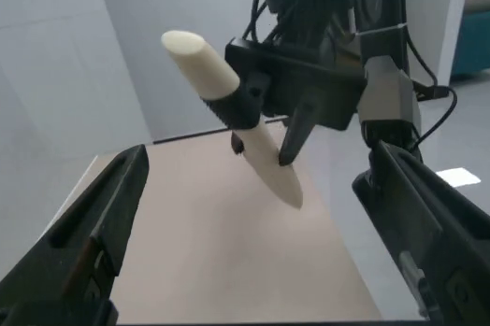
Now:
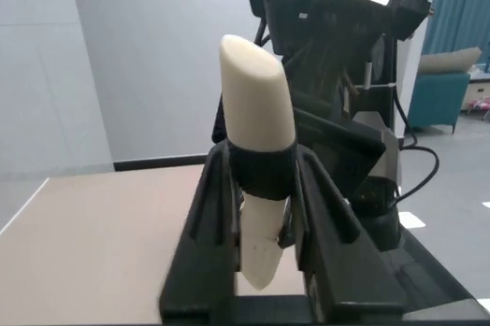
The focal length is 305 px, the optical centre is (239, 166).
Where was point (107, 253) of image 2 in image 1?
[152, 213]
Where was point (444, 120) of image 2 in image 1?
out of view
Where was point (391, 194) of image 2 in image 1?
[409, 135]
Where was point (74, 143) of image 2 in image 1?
[115, 123]
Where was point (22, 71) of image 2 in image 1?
[63, 61]
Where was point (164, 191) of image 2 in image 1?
[198, 158]
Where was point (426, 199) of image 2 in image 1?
[476, 150]
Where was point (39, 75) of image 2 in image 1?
[77, 63]
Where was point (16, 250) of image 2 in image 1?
hidden
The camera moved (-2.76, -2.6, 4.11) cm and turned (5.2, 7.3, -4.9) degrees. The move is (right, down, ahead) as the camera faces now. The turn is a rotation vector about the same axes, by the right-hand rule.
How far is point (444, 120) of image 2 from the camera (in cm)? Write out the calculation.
Same point in image 1: out of view, so can't triangulate
Depth by eye ≈ 318.9 cm
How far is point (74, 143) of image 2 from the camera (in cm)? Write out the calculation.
Same point in image 1: (115, 123)
Lens distortion: small
With the camera's turn undone = (115, 123) rotated by (-5.2, -7.3, 4.9) degrees = (72, 137)
Shift in y = 137 - 143 = -6 px, too small to triangulate
Depth by eye ≈ 110.5 cm
